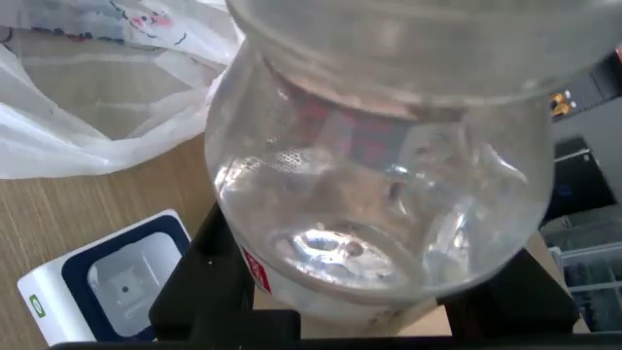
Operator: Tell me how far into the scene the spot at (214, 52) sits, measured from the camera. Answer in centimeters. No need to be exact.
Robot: 44
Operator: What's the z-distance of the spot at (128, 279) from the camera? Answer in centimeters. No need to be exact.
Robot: 26
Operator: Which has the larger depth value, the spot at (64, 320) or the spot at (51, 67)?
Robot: spot at (51, 67)
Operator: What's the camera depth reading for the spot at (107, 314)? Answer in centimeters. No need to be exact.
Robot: 24
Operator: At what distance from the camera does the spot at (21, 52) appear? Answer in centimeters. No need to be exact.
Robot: 31
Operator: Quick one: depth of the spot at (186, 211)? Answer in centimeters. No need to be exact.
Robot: 37
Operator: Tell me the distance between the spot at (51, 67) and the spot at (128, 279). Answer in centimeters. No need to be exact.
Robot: 24
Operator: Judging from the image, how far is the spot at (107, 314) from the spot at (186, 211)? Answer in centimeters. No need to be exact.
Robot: 14
